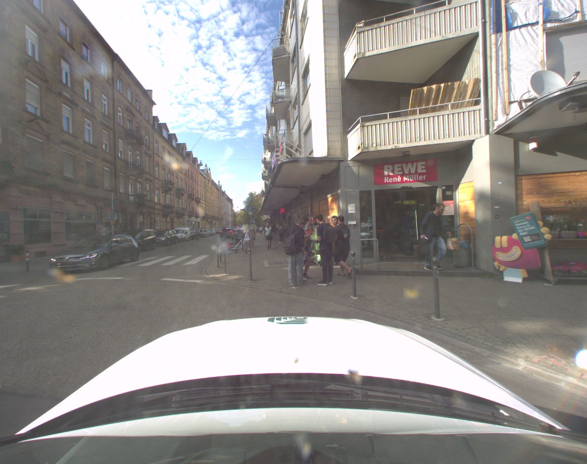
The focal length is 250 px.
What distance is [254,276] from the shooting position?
7.58m

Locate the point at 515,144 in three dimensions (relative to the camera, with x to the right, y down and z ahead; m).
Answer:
(5.33, -2.10, 6.07)

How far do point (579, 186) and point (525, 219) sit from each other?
58.9 inches

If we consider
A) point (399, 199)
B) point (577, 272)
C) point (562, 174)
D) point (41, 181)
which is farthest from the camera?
point (41, 181)

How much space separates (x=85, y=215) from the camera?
22893mm

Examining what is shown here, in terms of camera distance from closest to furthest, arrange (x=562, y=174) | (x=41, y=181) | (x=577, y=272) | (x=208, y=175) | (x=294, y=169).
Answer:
(x=577, y=272) < (x=562, y=174) < (x=294, y=169) < (x=41, y=181) < (x=208, y=175)

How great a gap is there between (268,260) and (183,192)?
37.1 m

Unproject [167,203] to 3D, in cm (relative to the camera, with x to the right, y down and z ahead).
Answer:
(-1971, -434, 3730)

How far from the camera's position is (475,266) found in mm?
6815

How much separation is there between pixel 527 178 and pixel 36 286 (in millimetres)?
13474

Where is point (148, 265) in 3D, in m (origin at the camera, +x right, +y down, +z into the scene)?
(-6.61, 1.47, 10.89)

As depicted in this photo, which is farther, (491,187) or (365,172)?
(365,172)

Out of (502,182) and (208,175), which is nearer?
(502,182)

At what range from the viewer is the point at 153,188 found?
32.4 metres

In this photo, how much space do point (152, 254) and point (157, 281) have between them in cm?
1028

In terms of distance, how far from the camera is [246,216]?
252 ft

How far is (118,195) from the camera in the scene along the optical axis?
2349 cm

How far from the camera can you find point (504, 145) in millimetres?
6113

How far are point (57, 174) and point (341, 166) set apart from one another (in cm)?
1951

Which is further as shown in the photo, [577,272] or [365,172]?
[365,172]

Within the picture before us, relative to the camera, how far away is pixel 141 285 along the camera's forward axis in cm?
689

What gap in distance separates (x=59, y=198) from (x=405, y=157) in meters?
21.6

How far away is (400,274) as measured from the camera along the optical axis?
22.2 ft
